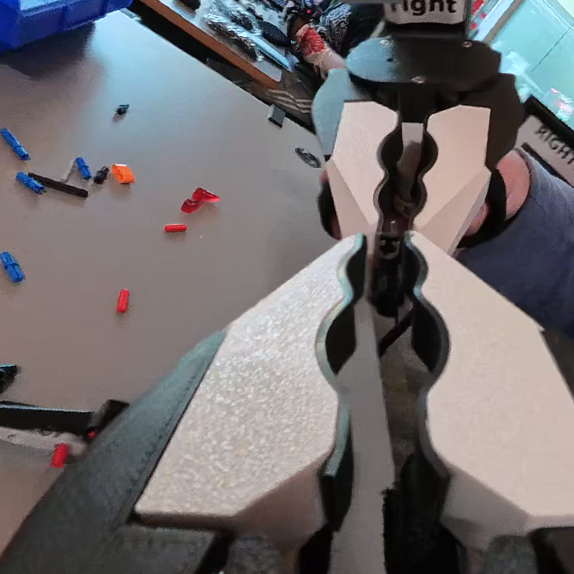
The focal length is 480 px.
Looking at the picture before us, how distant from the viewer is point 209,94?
54.8cm

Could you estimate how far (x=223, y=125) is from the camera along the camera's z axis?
0.516 metres

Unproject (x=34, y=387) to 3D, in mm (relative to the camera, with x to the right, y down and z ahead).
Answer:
(-104, 44, 241)

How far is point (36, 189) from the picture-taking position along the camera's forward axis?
319 millimetres

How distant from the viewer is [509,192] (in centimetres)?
26.5

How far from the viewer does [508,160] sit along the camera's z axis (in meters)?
0.262

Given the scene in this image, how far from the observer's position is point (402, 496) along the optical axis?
0.918ft

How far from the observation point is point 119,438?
0.080 meters

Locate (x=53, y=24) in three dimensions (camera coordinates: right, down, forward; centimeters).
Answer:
(-16.0, -19.2, 40.1)

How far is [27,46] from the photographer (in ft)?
1.399

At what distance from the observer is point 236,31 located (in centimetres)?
157.6

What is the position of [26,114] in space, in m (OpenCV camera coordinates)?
(-0.164, -0.115, 0.370)
